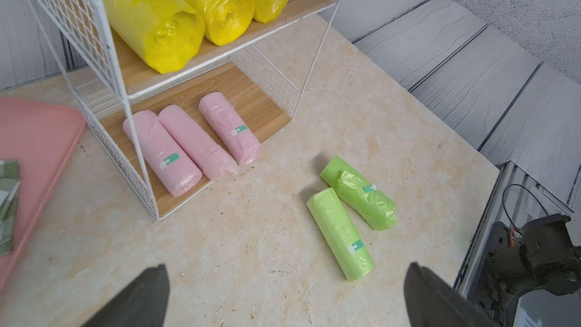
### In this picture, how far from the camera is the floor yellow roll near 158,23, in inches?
about 6.9 in

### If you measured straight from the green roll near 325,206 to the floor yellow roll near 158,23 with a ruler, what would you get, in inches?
about 13.2 in

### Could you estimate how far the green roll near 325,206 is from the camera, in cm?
about 41.0 cm

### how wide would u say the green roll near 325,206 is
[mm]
about 47 mm

